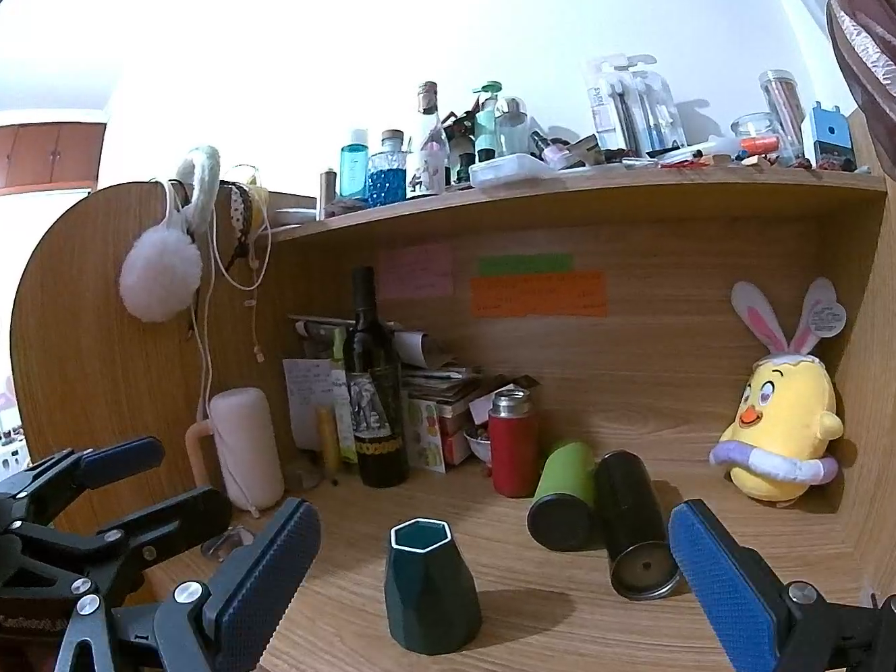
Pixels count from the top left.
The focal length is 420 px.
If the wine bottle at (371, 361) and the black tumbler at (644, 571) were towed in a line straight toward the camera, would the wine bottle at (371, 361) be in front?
no
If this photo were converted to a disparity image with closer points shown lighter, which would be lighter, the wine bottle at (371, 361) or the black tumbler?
the black tumbler
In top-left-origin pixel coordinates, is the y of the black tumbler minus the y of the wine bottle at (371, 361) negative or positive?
positive
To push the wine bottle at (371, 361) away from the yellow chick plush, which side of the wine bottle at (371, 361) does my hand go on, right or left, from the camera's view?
right
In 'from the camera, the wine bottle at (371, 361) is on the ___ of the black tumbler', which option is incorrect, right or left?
right
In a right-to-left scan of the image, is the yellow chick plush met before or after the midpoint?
before
